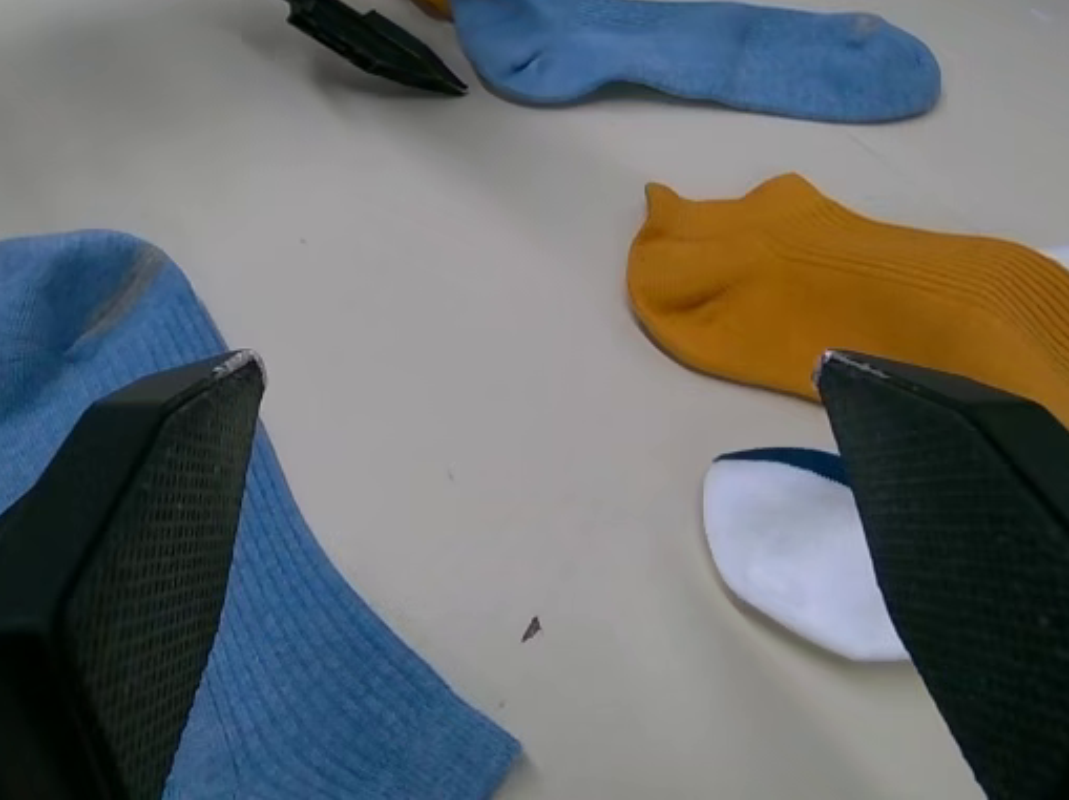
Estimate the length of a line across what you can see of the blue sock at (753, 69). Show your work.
Physical size ≈ 21.7 cm
Opposite edges: (455, 10), (931, 105)
Apparent size = √((931 - 455)² + (105 - 10)²) = 485 px
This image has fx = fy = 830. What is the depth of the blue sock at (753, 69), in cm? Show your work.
Distance = focal length × physical size / apparent size = 830 × 21.7 / 485 = 37.1 cm
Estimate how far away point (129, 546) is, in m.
0.064
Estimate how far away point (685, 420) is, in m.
0.247
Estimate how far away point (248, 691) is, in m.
0.178
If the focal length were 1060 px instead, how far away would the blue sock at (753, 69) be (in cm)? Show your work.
Distance = focal length × physical size / apparent size = 1060 × 21.7 / 485 = 47.4 cm
